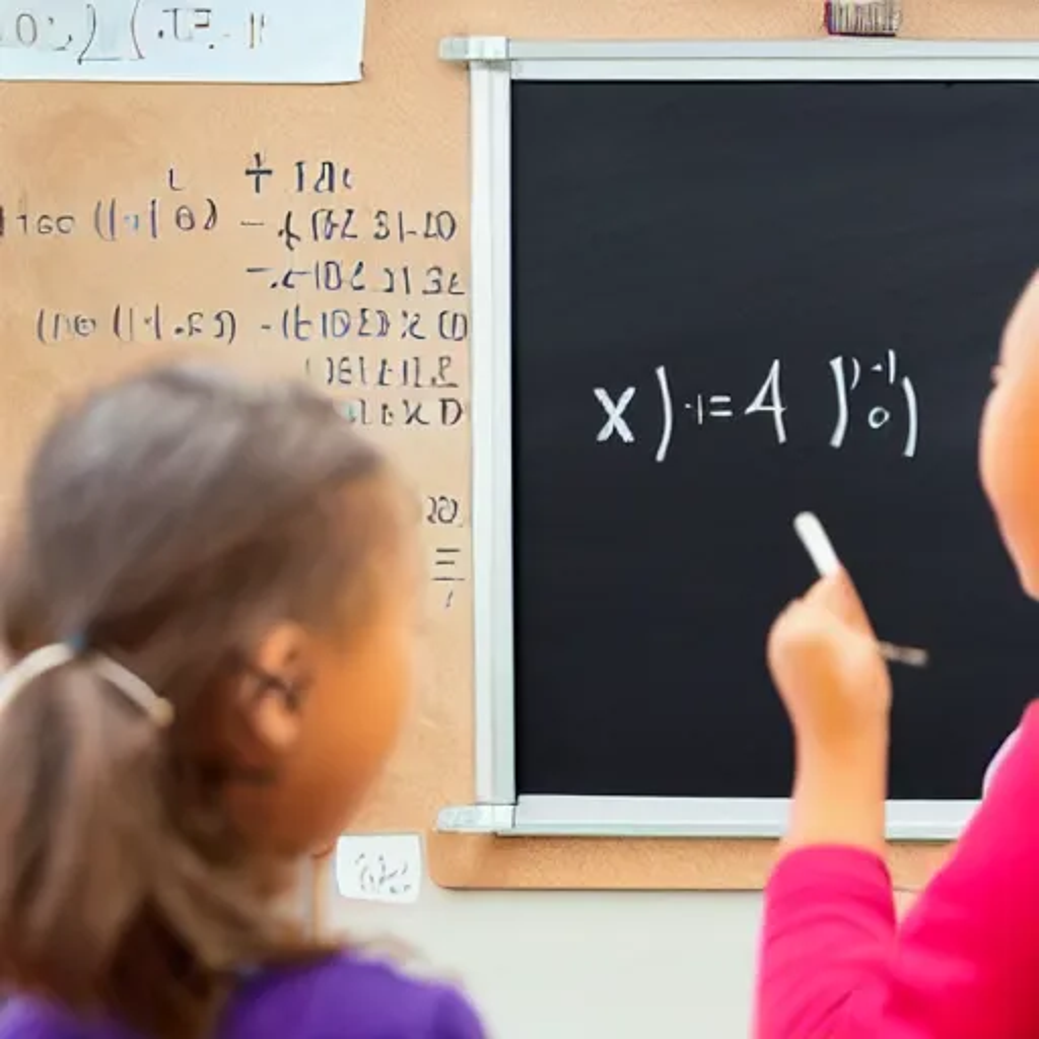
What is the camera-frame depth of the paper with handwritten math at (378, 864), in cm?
264.6
